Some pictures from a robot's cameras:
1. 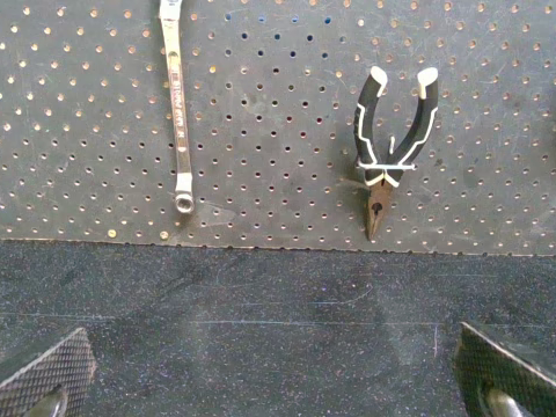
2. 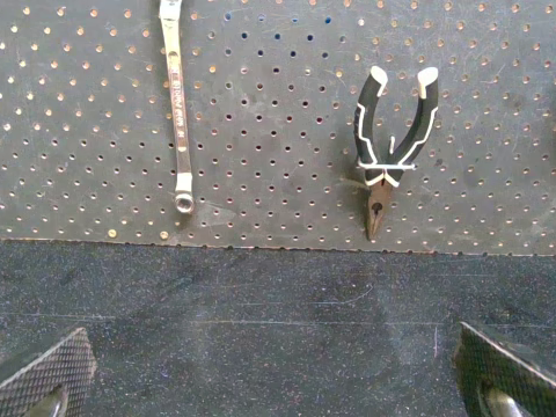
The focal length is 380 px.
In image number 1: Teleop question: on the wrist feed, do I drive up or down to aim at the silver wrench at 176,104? up
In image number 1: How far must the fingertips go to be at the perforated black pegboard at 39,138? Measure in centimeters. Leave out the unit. 32.5
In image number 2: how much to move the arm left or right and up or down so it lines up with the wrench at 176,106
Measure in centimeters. 8.8 to the left, 1.2 up
